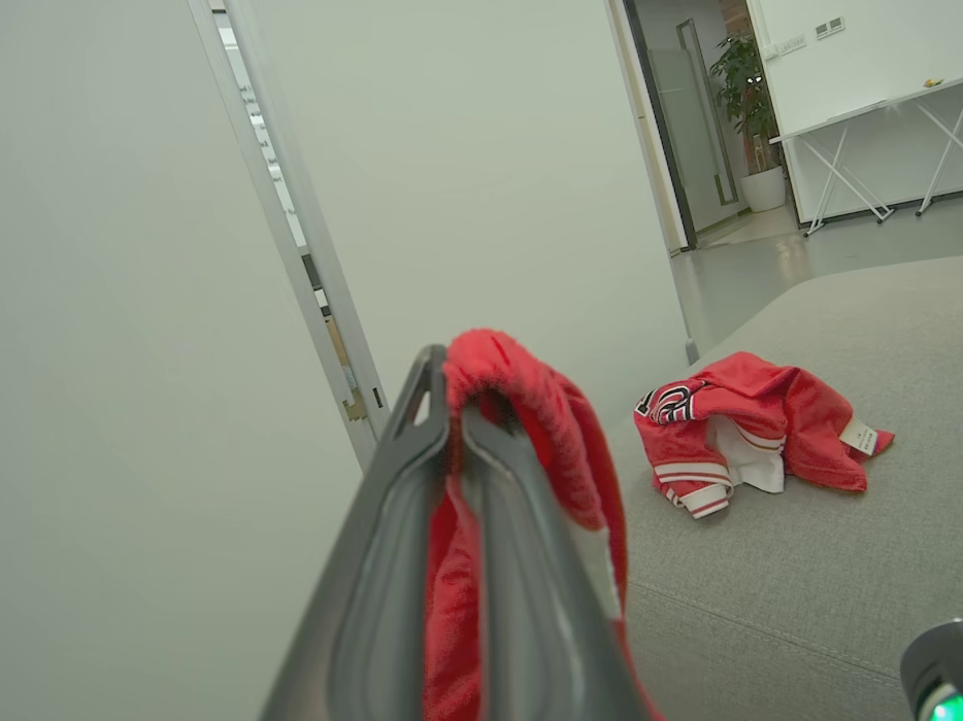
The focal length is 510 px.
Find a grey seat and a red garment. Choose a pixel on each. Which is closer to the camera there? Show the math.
Grey seat: at (789, 588), depth ≈ 38.2 cm
Red garment: at (789, 413), depth ≈ 45.6 cm
Depths: 38.2 < 45.6
Closer: grey seat
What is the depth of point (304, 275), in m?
0.78
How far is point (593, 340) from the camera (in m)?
1.15
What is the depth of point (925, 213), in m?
2.86
